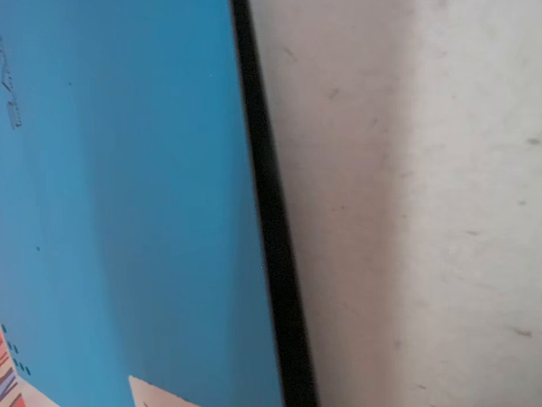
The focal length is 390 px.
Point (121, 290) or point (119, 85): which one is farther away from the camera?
Point (121, 290).

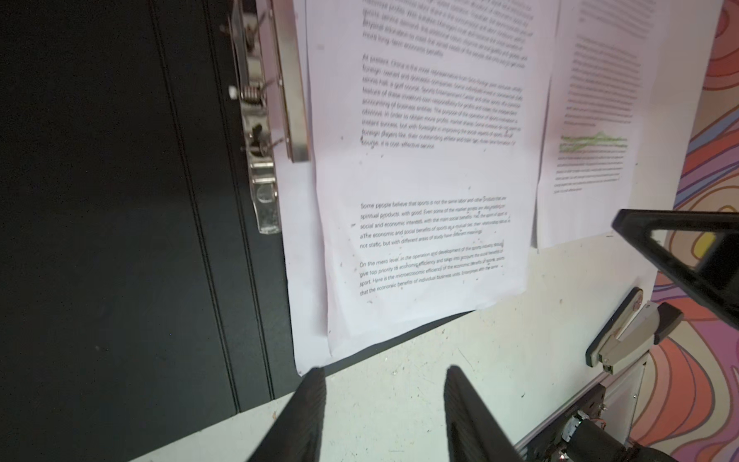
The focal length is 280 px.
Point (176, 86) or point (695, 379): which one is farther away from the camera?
Point (695, 379).

